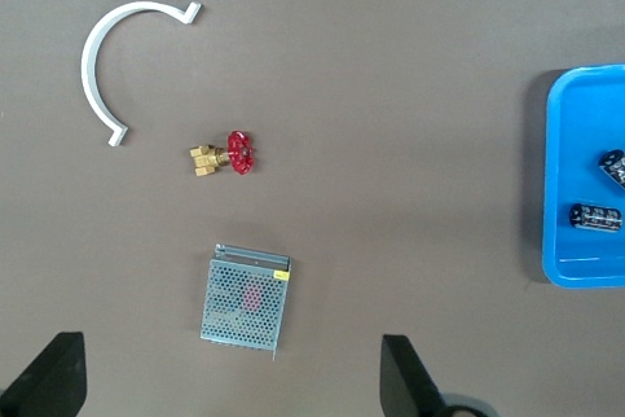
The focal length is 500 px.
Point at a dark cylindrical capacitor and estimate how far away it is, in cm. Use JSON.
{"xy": [624, 170], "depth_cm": 57.2}
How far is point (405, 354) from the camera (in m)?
0.135
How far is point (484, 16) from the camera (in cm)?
57.6
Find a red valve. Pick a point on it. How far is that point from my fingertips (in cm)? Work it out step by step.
Where the fingertips would meet: pixel (232, 362), depth: about 16.4 cm
Red valve: pixel (241, 150), depth: about 58.5 cm
Forward = object depth - fingertip depth = 58.5 - 16.4 = 42.1 cm
Right of the fingertips: about -1.6 cm
Down from the fingertips: about -8.7 cm
Straight-line distance = sqrt(forward^2 + right^2 + down^2) = sqrt(42.1^2 + (-1.6)^2 + (-8.7)^2) = 43.0 cm
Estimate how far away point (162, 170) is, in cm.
63.8
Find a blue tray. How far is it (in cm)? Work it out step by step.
Pixel: (606, 108)
Edge pixels: (608, 66), (608, 285)
Span in pixels = 285 - 66 = 219 px
Physical span: about 25.9 cm
Depth = focal length * physical span / span in pixels = 500 * 25.9 / 219 = 59.1 cm
